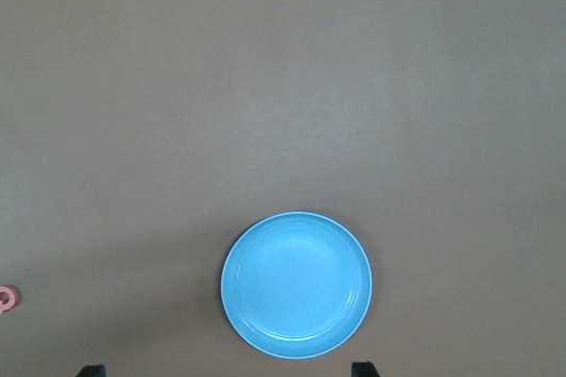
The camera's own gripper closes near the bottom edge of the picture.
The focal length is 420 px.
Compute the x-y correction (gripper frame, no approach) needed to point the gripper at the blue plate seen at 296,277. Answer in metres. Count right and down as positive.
+0.067, +0.067
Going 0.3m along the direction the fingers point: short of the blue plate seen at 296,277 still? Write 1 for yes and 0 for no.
1
